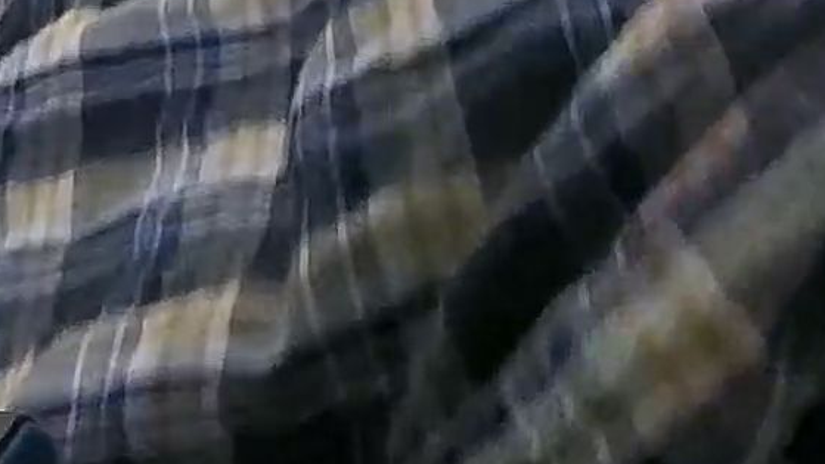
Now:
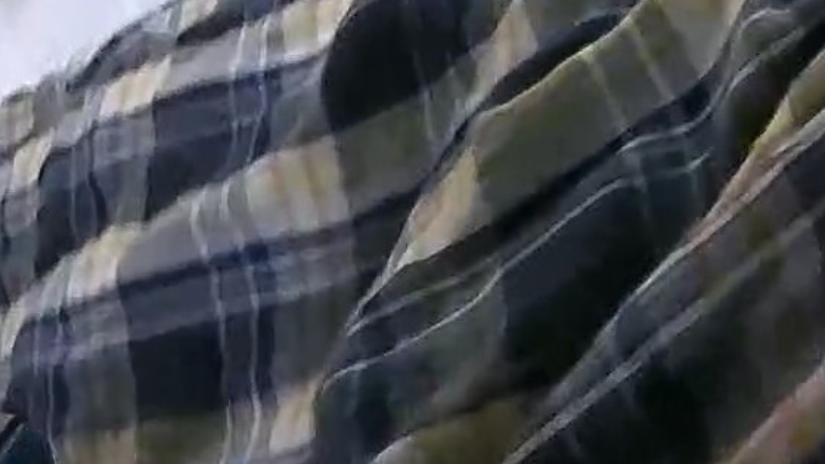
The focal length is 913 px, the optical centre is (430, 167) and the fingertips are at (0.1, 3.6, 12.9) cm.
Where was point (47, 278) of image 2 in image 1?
[5, 61]
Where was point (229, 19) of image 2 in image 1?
out of view
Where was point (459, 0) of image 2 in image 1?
out of view
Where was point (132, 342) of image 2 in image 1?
[84, 103]
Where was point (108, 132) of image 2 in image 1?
out of view
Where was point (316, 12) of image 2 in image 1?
out of view
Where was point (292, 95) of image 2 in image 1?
out of view
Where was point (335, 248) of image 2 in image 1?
[275, 39]
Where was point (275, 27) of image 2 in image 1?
out of view
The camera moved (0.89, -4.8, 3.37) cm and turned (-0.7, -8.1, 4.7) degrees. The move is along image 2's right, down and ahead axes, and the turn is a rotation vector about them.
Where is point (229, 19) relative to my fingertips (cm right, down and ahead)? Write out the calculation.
In image 1: out of view, so can't triangulate
Depth by eye: about 20.3 cm
Right of the camera: about -4.6 cm
Down from the camera: about -3.4 cm
From the fingertips = (right, down, depth) - fingertips = (-4.6, -3.4, 20.3) - (0.1, 3.6, 12.9) = (-4.7, -7.0, 7.4) cm
Is that point where the fingertips would close? no
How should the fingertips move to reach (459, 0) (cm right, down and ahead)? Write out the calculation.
In image 1: out of view, so can't triangulate
Depth by eye: about 15.2 cm
Right of the camera = (x - centre x) * depth / focal length = (459 - 430) * 15.2 / 913 = 0.5 cm
Down from the camera = (y - centre y) * depth / focal length = (0 - 167) * 15.2 / 913 = -2.8 cm
From the fingertips = (right, down, depth) - fingertips = (0.5, -2.8, 15.2) - (0.1, 3.6, 12.9) = (0.4, -6.4, 2.3) cm
Is that point where the fingertips would close? no
